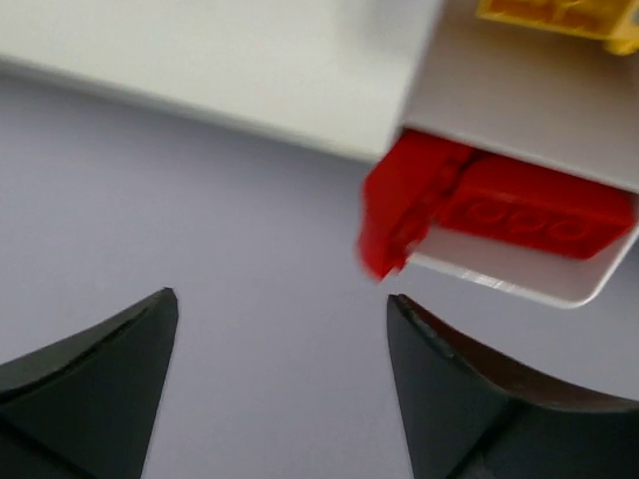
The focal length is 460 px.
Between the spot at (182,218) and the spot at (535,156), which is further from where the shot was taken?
the spot at (182,218)

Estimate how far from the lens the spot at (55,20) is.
31.6cm

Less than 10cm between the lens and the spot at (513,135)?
no

